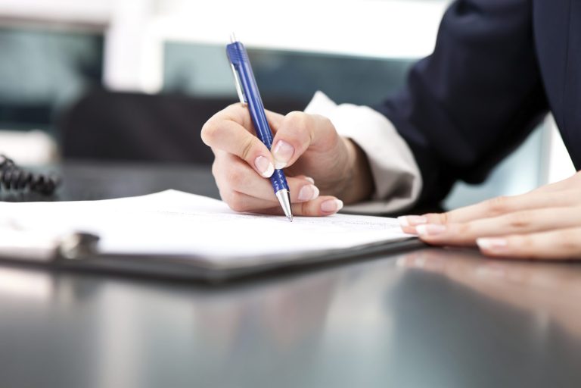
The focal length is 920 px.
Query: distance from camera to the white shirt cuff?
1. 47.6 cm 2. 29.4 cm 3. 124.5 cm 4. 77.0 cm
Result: 4
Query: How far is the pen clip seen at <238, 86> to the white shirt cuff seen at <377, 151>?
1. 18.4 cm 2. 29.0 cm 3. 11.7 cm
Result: 1
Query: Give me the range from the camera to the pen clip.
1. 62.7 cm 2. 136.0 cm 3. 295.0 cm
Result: 1
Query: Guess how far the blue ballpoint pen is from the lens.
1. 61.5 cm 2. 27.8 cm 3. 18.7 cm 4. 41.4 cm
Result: 1
